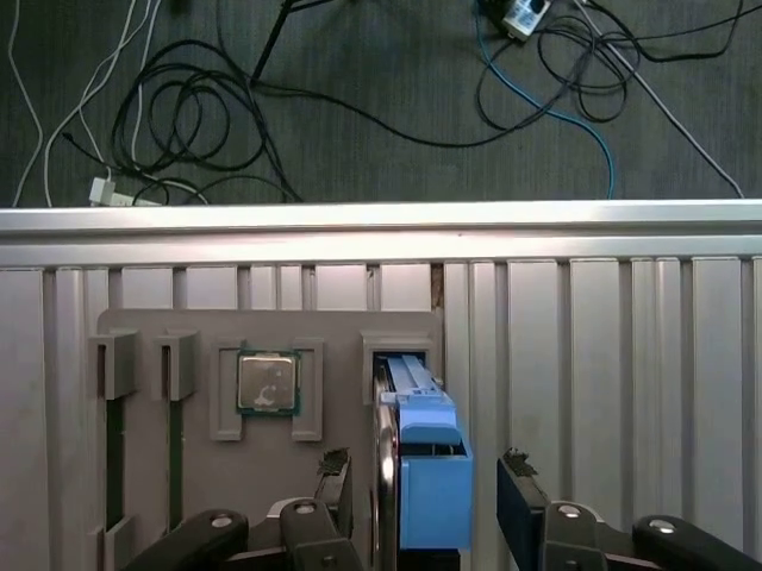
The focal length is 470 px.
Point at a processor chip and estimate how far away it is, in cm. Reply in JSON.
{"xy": [268, 383], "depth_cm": 27.1}
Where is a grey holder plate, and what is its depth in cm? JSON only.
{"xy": [156, 339], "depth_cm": 25.9}
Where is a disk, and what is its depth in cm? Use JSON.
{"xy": [428, 477], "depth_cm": 13.4}
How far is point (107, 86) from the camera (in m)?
1.126
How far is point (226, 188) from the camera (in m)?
1.124
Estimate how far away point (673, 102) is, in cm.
114.5
